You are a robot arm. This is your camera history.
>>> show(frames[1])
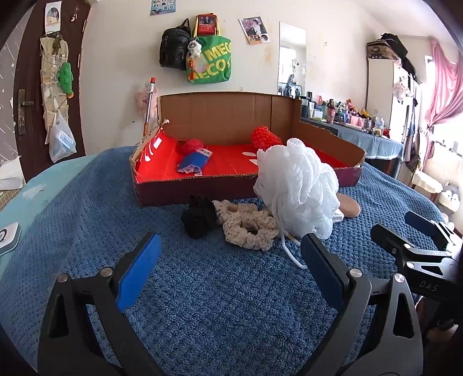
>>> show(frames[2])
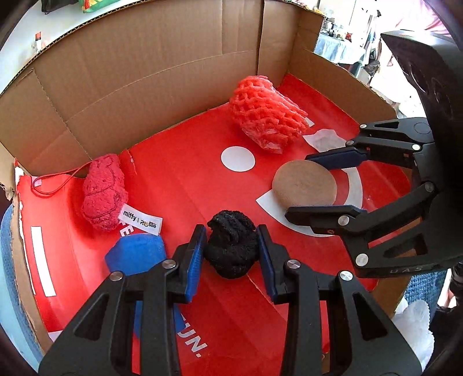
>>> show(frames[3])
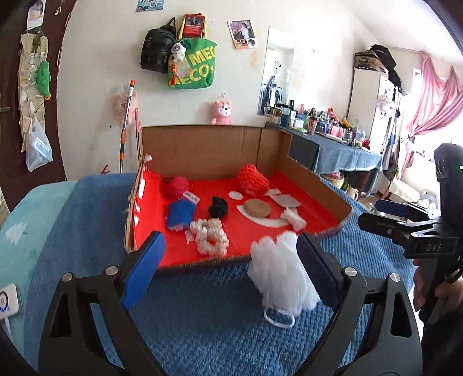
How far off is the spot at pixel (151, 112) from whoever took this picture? About 45.8 inches
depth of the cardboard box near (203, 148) About 15.7 inches
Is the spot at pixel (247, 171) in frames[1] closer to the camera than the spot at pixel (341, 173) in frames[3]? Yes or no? Yes
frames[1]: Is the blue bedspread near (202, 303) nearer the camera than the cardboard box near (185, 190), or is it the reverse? The blue bedspread
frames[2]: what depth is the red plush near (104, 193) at About 4.4 inches
